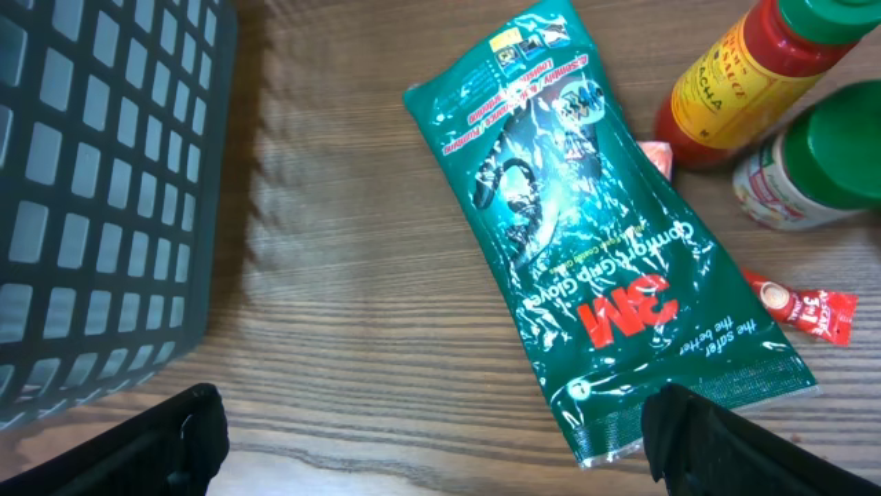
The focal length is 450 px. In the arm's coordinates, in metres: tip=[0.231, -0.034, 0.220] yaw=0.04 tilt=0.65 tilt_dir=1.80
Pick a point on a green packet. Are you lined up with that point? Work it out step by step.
Green packet: pixel (640, 317)
Going straight down, the gripper lands at: (484, 352)
Gap right in the image ≈ 0.097 m
Gap up in the image ≈ 0.024 m
Image right, in the arm's axes = (cos(yaw), sin(yaw)) = (cos(0.04), sin(0.04)) = (0.999, 0.040)
Image up, in the arm's axes = (-sin(yaw), cos(yaw)) = (-0.040, 0.999)
Move = gap right · image right + gap up · image up = 0.097 · (0.999, 0.040) + 0.024 · (-0.040, 0.999) = (0.096, 0.028) m
Goal = tip + move = (0.231, -0.034) + (0.096, 0.028) = (0.327, -0.006) m
Length of the move = √(0.096² + 0.028²) = 0.100 m
Lined up (within 0.02 m)? 0.100 ≥ 0.02, so no
